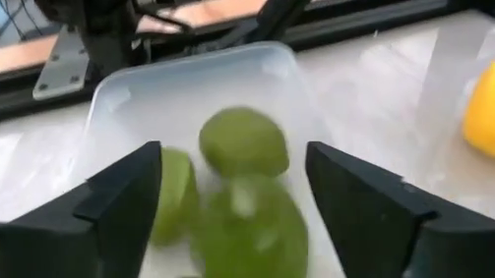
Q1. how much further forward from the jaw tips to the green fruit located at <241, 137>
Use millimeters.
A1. 73 millimeters along the approach axis.

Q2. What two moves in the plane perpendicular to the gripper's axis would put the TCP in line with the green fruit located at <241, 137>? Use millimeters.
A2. Shift 9 millimeters right and 26 millimeters down.

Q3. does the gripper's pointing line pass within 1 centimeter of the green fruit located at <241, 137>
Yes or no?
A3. No

